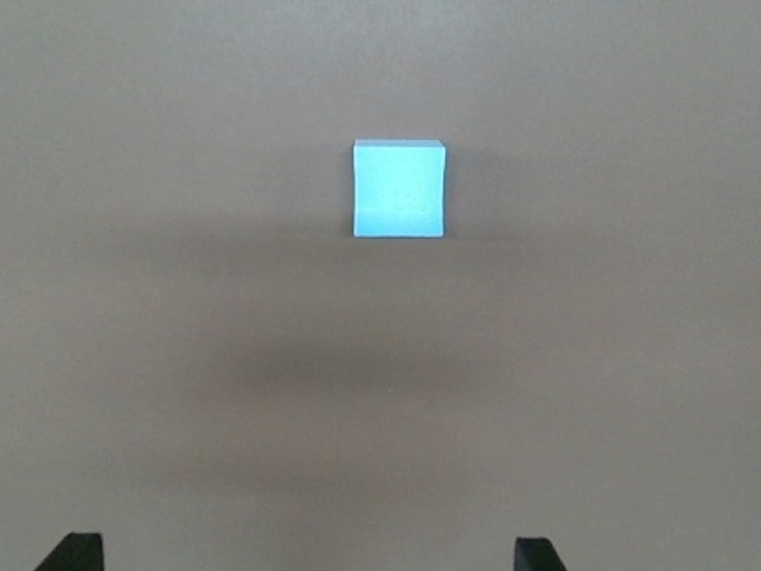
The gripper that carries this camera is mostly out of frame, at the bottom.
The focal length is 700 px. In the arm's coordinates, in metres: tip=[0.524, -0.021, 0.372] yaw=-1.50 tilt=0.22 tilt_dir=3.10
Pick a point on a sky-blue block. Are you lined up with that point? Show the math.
Sky-blue block: at (399, 173)
Where the gripper would land: (353, 221)
Gap right in the image ≈ 0.033 m
Gap up in the image ≈ 0.040 m
Image right, in the arm's axes = (cos(yaw), sin(yaw)) = (cos(-1.50), sin(-1.50)) = (0.071, -0.997)
Image up, in the arm's axes = (-sin(yaw), cos(yaw)) = (0.997, 0.071)
Move = gap right * image right + gap up * image up = 0.033 * (0.071, -0.997) + 0.040 * (0.997, 0.071) = (0.042, -0.030) m
Goal = tip + move = (0.524, -0.021) + (0.042, -0.030) = (0.566, -0.051) m
Length of the move = sqrt(0.042^2 + (-0.030)^2) = 0.052 m
Lined up (within 0.02 m)? 0.052 >= 0.02, so no
